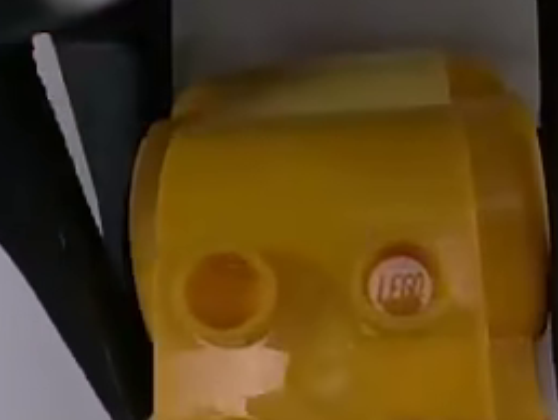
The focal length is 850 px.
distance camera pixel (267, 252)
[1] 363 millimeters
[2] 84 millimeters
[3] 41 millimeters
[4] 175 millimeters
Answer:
[2] 84 millimeters
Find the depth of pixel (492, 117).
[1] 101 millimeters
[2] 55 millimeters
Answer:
[1] 101 millimeters
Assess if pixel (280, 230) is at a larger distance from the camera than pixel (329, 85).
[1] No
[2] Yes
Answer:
[1] No
